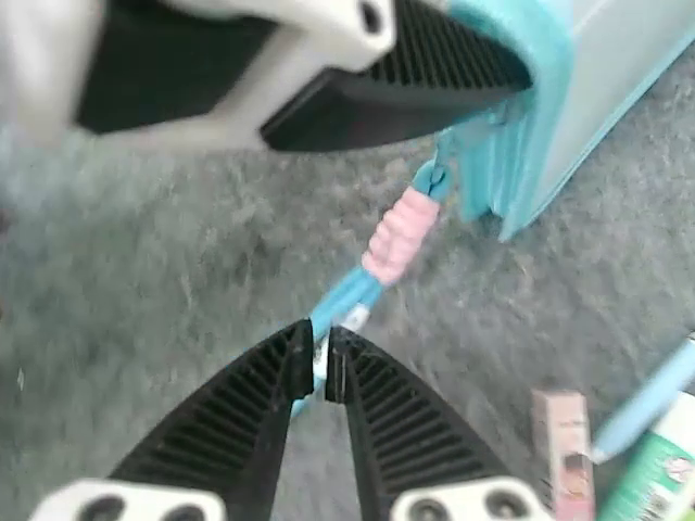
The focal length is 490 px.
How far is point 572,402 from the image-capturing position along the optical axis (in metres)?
0.198

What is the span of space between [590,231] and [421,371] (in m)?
0.103

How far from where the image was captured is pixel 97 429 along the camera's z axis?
7.47 inches

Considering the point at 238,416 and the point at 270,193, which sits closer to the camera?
the point at 238,416

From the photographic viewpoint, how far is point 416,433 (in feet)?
0.307

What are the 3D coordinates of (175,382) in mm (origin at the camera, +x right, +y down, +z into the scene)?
(-72, 48, 194)

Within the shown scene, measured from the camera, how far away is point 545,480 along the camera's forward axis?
0.199 metres

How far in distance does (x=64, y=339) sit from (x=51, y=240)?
0.129ft

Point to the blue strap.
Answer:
(350, 291)

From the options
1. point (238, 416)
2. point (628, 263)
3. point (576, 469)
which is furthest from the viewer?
point (628, 263)

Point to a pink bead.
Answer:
(396,232)

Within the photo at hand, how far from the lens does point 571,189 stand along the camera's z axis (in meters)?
0.228

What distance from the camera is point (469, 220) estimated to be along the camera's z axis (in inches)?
8.63

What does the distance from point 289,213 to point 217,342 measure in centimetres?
6.0

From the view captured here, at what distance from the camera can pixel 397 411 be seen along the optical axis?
0.328 ft

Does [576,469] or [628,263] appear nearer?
[576,469]

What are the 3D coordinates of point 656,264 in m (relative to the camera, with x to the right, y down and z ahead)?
(0.140, 0.001, 0.230)

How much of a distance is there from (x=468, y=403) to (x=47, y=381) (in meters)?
0.169

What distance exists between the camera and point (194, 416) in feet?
0.313
